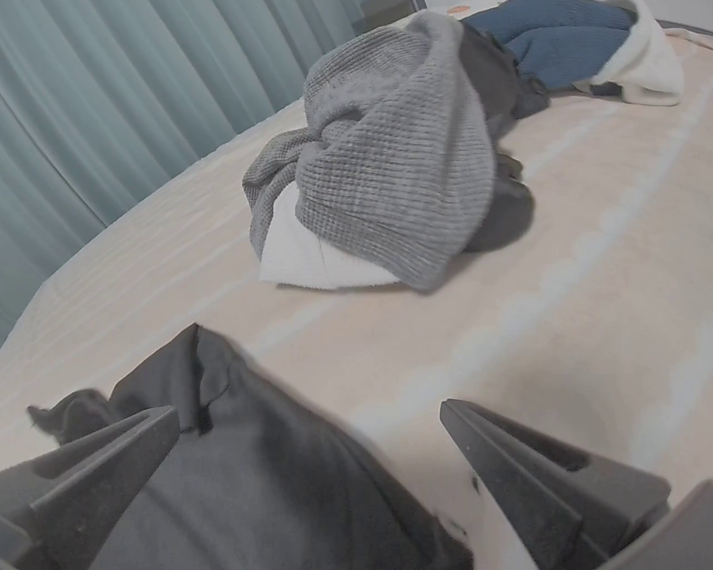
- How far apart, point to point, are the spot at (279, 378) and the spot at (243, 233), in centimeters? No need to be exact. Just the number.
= 19
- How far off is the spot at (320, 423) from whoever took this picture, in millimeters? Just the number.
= 114
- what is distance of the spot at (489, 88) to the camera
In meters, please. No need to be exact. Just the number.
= 0.19
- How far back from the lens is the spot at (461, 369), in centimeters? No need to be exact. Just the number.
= 12
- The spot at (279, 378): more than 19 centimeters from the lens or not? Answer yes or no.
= no
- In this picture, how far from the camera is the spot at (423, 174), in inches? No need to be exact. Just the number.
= 5
